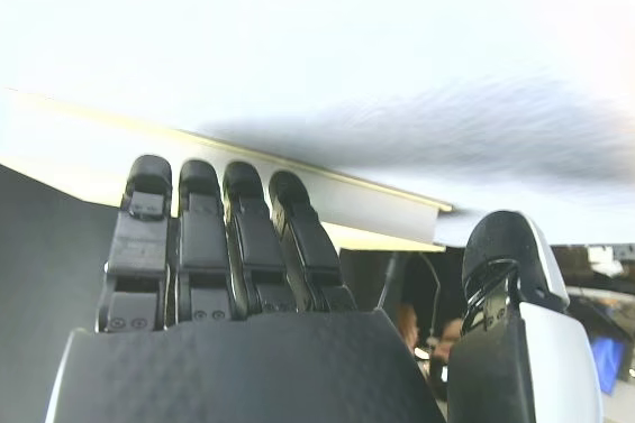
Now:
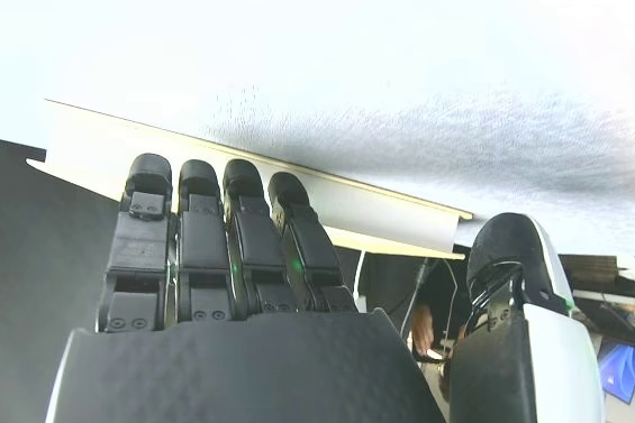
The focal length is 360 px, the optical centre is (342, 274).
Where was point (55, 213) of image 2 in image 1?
[40, 222]
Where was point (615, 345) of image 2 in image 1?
[595, 337]
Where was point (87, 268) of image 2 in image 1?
[71, 274]
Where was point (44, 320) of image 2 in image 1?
[31, 324]
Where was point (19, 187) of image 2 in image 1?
[5, 199]
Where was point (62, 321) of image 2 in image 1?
[48, 325]
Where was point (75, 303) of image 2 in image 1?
[61, 307]
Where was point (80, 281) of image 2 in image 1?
[65, 286]
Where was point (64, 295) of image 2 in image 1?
[50, 300]
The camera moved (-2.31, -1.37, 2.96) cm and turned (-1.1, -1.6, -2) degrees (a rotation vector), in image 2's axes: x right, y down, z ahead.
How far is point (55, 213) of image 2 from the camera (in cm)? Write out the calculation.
In image 1: (40, 222)
Lens distortion: too large to triangulate
Estimated depth ≈ 41.6 cm
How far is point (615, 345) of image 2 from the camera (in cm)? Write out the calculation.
In image 1: (595, 337)
Lens distortion: too large to triangulate
Estimated depth ≈ 166.4 cm
